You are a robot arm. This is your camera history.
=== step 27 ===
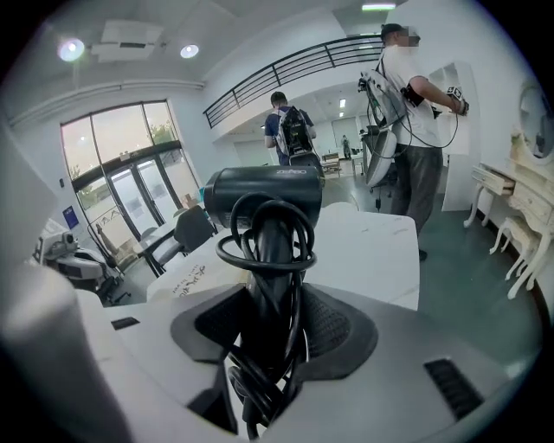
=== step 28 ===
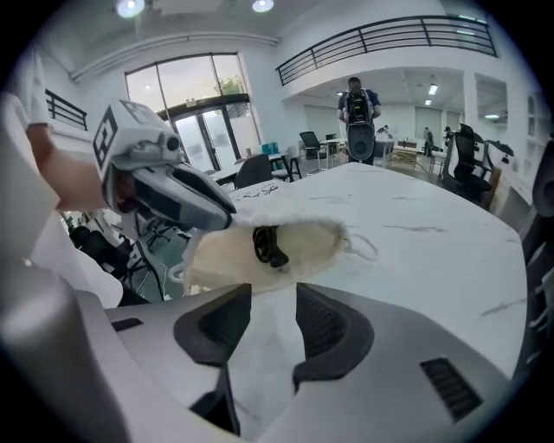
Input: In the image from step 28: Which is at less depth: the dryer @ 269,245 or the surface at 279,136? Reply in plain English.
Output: The dryer @ 269,245 is nearer.
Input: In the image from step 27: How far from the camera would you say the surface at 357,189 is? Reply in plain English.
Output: About 2.39 meters from the camera.
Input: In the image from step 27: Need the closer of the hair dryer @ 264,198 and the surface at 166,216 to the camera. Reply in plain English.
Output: Closer: the hair dryer @ 264,198
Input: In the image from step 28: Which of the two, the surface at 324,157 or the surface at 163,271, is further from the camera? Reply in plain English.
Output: It would be the surface at 324,157.
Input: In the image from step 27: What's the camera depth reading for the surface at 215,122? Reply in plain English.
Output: 4.12 meters, roughly.
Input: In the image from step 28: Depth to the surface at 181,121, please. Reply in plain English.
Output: That's 2.73 meters.
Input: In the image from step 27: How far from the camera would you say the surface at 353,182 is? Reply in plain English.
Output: Its depth is about 2.75 meters.
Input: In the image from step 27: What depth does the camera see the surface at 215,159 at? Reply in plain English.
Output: The depth is 4.66 meters.
